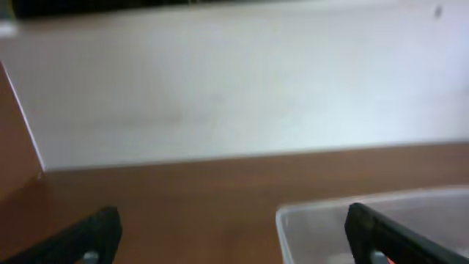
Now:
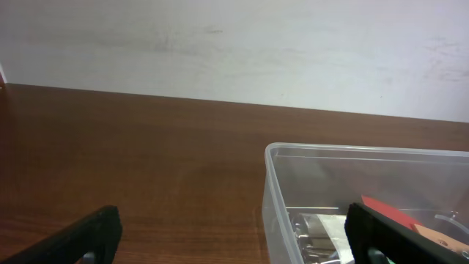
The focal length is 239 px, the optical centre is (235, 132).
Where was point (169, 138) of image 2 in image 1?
[190, 205]
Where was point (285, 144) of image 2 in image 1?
[293, 208]
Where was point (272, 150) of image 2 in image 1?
[282, 217]
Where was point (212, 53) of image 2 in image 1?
[218, 117]
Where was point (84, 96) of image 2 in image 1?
[110, 172]
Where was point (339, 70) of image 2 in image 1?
[337, 113]
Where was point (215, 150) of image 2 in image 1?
[233, 212]
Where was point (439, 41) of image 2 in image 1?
[424, 75]
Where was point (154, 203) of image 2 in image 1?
out of view
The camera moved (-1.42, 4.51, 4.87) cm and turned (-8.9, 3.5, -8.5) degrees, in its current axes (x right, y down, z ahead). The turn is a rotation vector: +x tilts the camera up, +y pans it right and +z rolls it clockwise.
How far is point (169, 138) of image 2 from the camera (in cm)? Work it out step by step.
Match in image 1: (190, 205)
Lens distortion: small
With the camera's turn undone = (190, 205) rotated by (8.9, -3.5, 8.5) degrees = (169, 159)
Shift in y = 159 - 138 = 21 px
Pixels from centre = 159 - 132 = 27 px
Depth = (focal length * move down - pixels from centre * move ahead) / shift = (239 * 4.51 - 27 * 4.87) / 21 = (1077.89 - 131.49) / 21 = 946.4 / 21 = 45.1 cm
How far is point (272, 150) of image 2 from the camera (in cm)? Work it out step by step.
Match in image 1: (282, 217)
Lens distortion: small
With the camera's turn undone = (282, 217) rotated by (8.9, -3.5, 8.5) degrees = (256, 181)
Shift in y = 181 - 150 = 31 px
Pixels from centre = 181 - 132 = 49 px
Depth = (focal length * move down - pixels from centre * move ahead) / shift = (239 * 4.51 - 49 * 4.87) / 31 = (1077.89 - 238.63) / 31 = 839.26 / 31 = 27.1 cm
